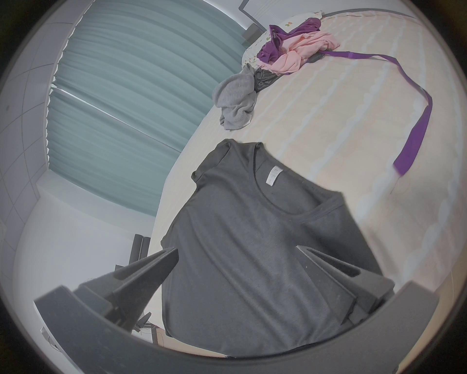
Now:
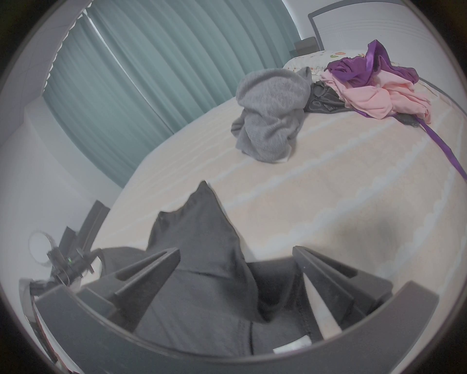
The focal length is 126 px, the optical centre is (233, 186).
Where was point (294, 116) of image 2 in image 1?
[249, 98]
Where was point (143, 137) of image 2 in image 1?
[157, 166]
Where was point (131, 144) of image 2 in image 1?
[149, 176]
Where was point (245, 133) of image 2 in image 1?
[225, 120]
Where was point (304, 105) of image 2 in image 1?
[252, 89]
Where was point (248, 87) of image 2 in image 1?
[217, 96]
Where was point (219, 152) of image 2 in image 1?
[218, 139]
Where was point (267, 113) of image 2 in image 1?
[230, 105]
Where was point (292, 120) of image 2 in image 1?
[248, 101]
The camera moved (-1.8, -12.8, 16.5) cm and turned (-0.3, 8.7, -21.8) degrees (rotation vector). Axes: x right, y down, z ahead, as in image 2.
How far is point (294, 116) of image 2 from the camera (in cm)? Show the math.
Same point in image 1: (249, 98)
Lens distortion: too large to triangulate
Estimated depth ≈ 21.2 cm
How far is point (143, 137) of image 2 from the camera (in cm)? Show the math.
Same point in image 1: (157, 166)
Lens distortion: too large to triangulate
Estimated depth ≈ 135.5 cm
